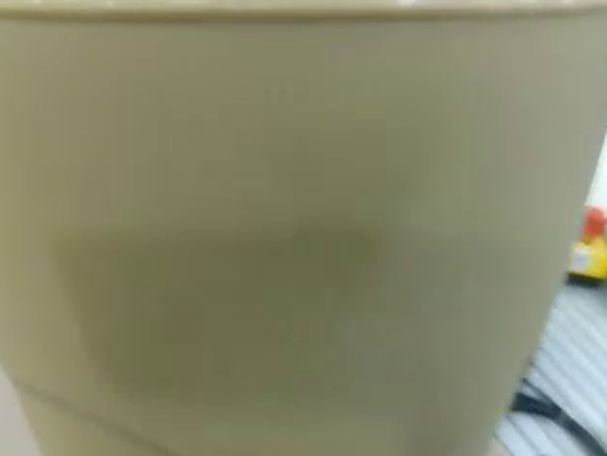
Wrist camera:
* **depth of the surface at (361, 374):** 6.2 centimeters
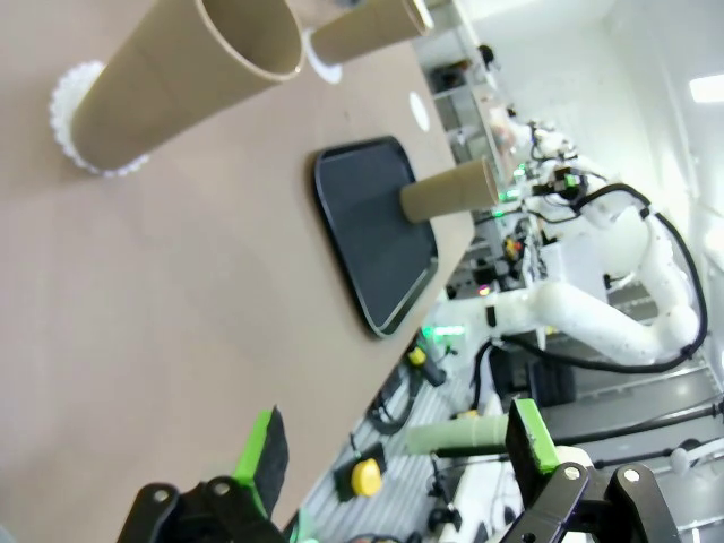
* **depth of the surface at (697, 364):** 318.3 centimeters
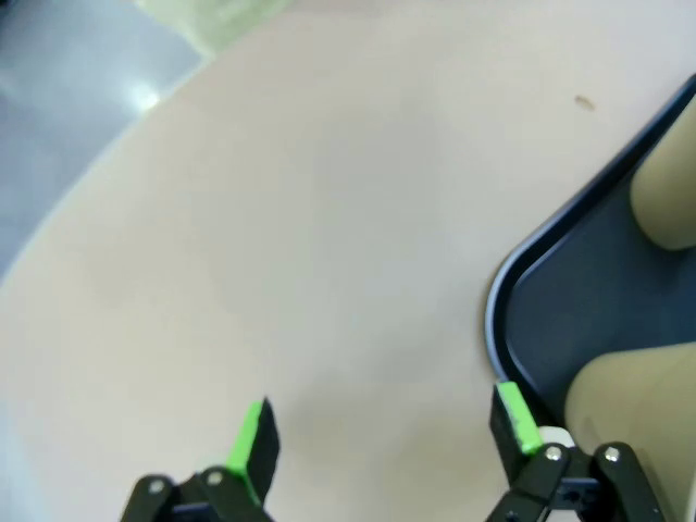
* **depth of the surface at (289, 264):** 26.1 centimeters
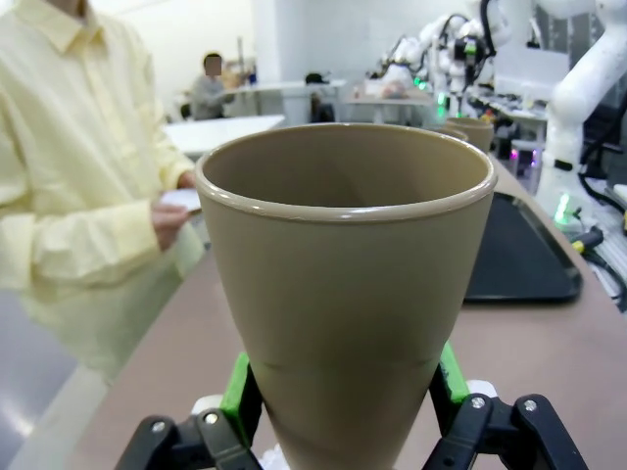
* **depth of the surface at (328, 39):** 450.0 centimeters
